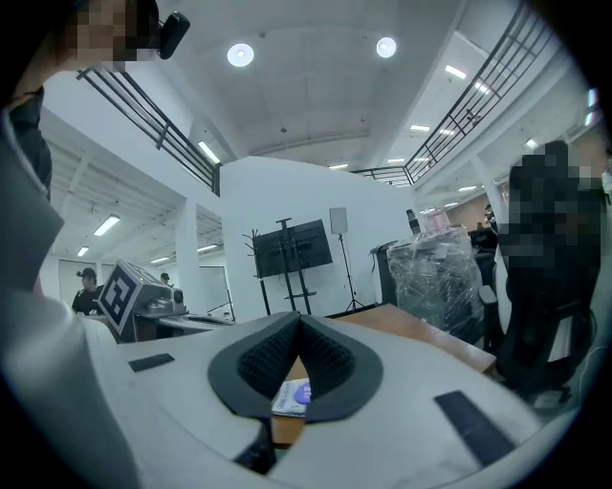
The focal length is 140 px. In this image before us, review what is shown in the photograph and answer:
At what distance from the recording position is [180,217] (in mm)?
1739

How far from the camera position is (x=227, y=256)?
2549 mm

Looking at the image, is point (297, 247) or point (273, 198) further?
point (273, 198)

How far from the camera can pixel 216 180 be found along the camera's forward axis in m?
2.842

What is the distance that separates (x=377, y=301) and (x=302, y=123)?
5.856 m

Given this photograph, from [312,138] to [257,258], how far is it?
547.6 cm

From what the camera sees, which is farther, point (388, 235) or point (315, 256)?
point (388, 235)

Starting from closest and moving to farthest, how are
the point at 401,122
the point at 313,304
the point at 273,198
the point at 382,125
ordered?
the point at 313,304 → the point at 273,198 → the point at 401,122 → the point at 382,125

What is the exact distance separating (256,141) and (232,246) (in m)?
4.535

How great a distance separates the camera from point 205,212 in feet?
7.552

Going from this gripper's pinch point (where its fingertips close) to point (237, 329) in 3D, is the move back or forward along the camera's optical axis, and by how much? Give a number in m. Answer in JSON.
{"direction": "back", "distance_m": 0.030}

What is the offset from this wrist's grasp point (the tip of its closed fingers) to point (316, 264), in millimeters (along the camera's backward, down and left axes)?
(-1963, 241, -210)

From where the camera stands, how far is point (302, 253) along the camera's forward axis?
210.9 cm

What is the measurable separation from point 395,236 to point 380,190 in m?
0.913

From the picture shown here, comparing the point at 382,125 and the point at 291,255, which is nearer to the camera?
the point at 291,255

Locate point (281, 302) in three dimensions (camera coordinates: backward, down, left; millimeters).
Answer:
(-2235, 949, 329)

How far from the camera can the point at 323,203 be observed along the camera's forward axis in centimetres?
249.9

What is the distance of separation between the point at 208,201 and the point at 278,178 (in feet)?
4.534

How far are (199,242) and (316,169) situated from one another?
4101mm

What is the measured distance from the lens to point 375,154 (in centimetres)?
544.0

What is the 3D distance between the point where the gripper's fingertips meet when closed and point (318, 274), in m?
2.245

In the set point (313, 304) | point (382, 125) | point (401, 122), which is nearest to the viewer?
point (313, 304)

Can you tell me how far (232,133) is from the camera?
3.673 metres

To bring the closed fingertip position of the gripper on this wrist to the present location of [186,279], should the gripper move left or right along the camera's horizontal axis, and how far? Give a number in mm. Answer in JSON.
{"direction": "left", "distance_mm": 1530}

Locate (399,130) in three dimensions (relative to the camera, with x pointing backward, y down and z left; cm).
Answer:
(-367.7, -394.0, -336.8)

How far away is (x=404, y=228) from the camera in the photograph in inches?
91.72

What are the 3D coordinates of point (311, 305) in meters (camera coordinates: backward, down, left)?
(-2.227, 0.993, -0.149)
